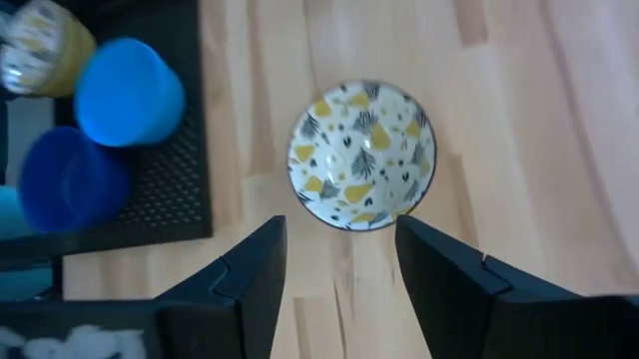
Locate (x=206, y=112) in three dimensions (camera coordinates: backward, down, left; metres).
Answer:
(-0.379, -0.077, 0.130)

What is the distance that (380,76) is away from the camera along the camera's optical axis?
0.318m

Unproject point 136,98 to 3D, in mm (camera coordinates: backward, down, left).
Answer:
(-385, -95, 217)

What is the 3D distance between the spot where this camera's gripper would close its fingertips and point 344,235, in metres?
0.204

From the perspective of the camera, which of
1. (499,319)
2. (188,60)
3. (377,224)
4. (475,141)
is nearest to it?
(499,319)

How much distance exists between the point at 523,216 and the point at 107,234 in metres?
0.452

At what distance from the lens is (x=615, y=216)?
0.244 meters

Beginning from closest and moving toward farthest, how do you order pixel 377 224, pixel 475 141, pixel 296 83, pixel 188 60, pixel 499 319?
pixel 499 319
pixel 377 224
pixel 475 141
pixel 296 83
pixel 188 60

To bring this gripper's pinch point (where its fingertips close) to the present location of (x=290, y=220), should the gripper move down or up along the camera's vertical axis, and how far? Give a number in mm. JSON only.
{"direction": "down", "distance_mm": 25}

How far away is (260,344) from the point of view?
0.073 metres

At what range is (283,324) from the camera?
1.042 feet

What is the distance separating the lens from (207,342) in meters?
0.044

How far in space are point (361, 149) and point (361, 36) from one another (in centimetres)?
12.0

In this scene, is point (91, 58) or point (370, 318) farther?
point (91, 58)

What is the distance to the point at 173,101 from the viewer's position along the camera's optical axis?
356 millimetres

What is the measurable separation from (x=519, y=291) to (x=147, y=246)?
1.335ft

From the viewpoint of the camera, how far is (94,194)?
1.134 feet

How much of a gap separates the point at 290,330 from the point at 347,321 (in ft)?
0.195

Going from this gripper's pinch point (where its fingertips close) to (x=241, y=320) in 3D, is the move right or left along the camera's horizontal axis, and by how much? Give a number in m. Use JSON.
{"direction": "left", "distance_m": 0.024}

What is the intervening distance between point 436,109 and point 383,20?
108 mm

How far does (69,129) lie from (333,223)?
0.325 meters

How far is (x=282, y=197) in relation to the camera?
0.335 meters

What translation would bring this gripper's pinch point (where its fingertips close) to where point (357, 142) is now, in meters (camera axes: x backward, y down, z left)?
(-0.194, -0.052, -0.027)

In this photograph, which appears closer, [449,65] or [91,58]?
[449,65]

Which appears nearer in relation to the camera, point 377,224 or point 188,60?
point 377,224

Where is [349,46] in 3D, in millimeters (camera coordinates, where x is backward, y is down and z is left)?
(-332, -135, -33)

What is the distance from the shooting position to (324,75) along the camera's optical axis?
13.27 inches
